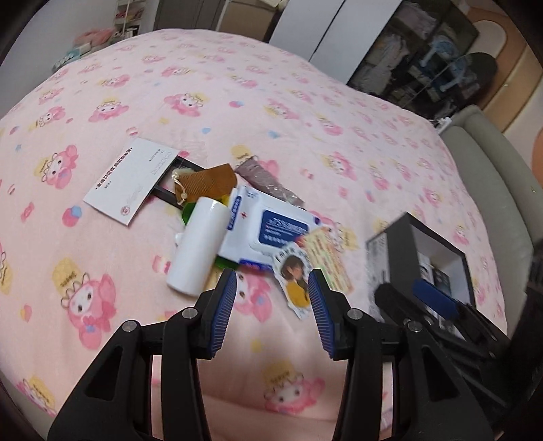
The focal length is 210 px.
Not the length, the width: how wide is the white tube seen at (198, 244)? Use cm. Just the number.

4.3

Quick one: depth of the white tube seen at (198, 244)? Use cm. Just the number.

20.2

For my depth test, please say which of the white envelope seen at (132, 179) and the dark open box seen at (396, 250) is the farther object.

dark open box

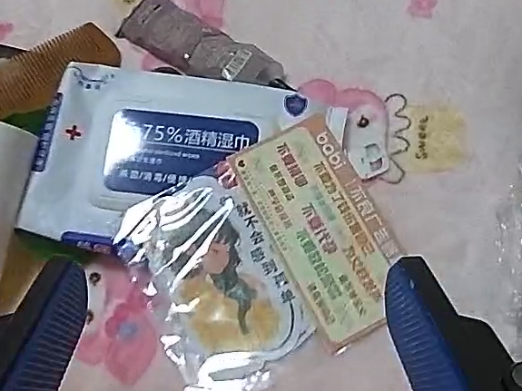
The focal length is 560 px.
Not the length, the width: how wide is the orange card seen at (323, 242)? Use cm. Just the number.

5.2

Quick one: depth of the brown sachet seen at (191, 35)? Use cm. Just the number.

36.0

